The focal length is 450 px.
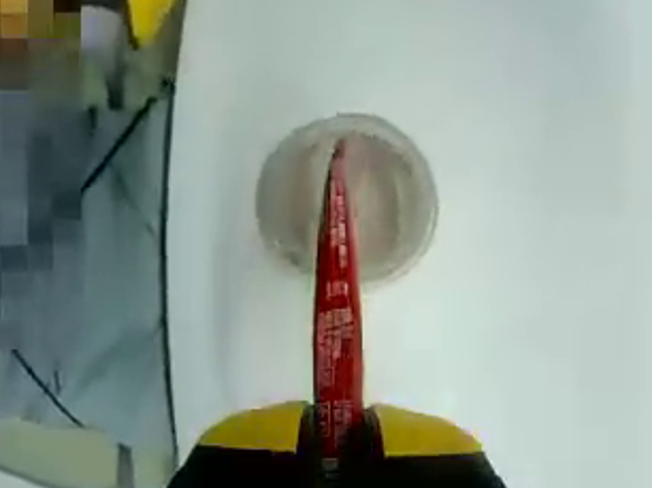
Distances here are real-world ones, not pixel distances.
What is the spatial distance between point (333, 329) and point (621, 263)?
13.22 inches

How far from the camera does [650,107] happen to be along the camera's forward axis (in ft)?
1.146

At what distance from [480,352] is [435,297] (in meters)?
0.058

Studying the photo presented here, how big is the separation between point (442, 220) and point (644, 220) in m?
0.206

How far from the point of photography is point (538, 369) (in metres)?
0.327

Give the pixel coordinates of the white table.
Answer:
[574,111]

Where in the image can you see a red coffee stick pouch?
[337, 282]

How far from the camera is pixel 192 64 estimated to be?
332 mm

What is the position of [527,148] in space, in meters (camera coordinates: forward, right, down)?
(0.339, 0.166, -0.076)

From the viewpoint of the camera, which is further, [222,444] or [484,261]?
[484,261]

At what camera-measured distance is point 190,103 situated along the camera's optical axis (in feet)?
1.083

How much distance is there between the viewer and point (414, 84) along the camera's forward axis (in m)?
0.339

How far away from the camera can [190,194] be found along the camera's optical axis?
1.067ft

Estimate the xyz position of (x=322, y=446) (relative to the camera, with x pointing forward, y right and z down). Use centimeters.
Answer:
(10.6, -0.1, 5.2)

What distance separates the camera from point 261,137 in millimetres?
331

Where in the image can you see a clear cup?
(284, 201)

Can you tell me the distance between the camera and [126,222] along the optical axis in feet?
1.419

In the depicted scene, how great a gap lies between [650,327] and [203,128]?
0.429m

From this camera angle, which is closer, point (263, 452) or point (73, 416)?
point (263, 452)

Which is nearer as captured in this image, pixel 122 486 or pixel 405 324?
pixel 405 324
